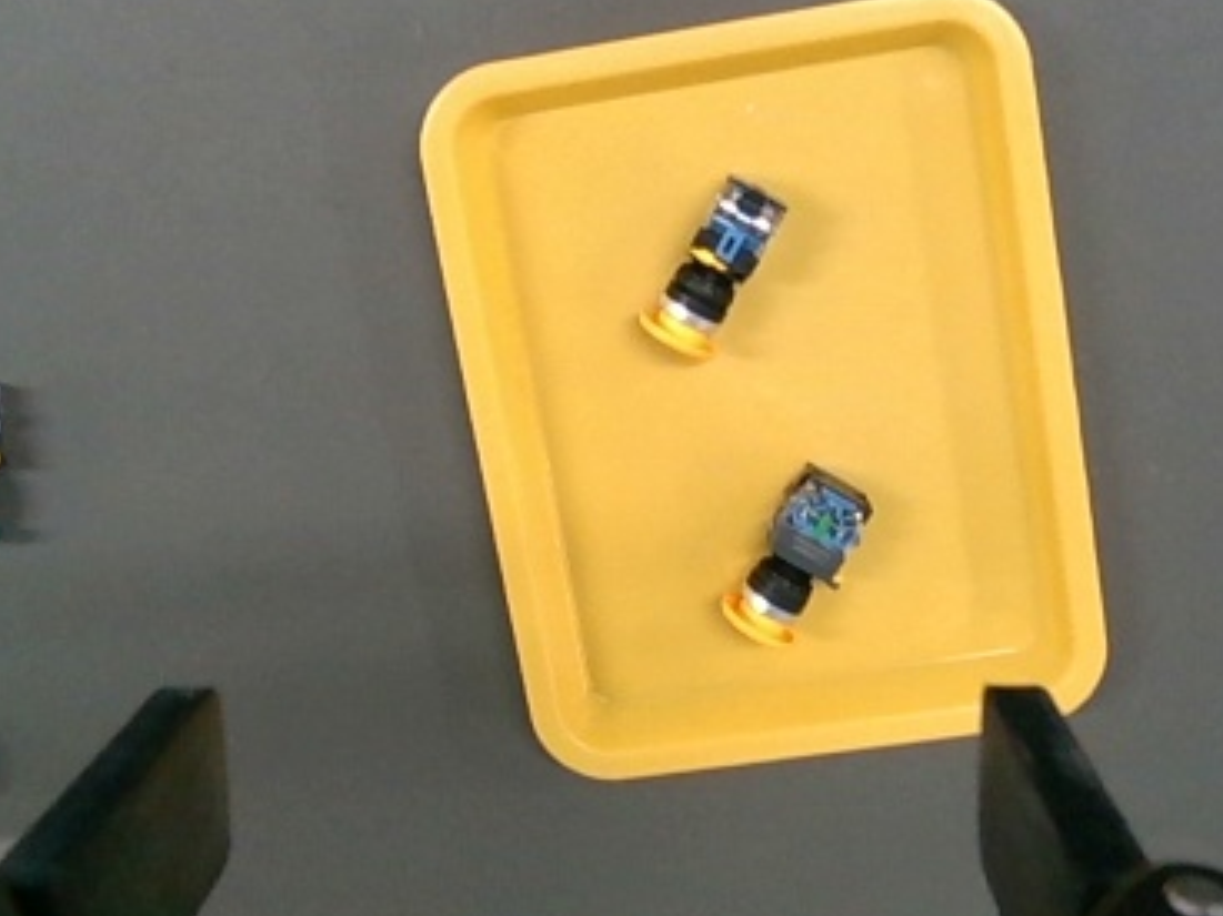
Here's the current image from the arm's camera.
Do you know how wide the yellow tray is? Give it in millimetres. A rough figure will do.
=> Around 264 millimetres
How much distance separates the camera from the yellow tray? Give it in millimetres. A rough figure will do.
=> Around 590 millimetres
